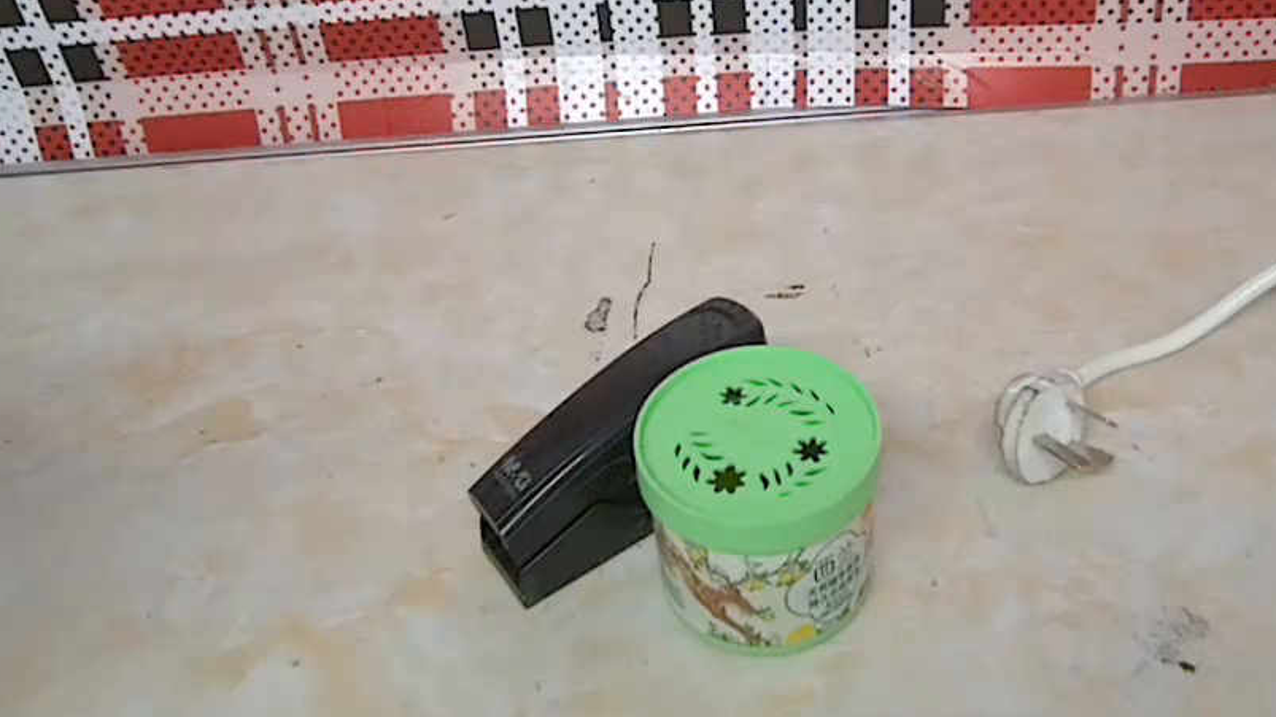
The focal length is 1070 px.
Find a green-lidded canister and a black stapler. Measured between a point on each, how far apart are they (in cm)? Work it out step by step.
Green-lidded canister: at (760, 430), depth ≈ 29.3 cm
Black stapler: at (558, 503), depth ≈ 30.6 cm
Gap in the image plane ≈ 6.1 cm
Depth gap = 30.6 − 29.3 = 1.3 cm
Straight-line distance = √(gap in the image plane² + depth gap²) = √(6.1² + 1.3²) = 6.2 cm
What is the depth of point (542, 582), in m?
0.312
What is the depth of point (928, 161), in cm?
51.0
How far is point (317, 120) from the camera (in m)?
0.624
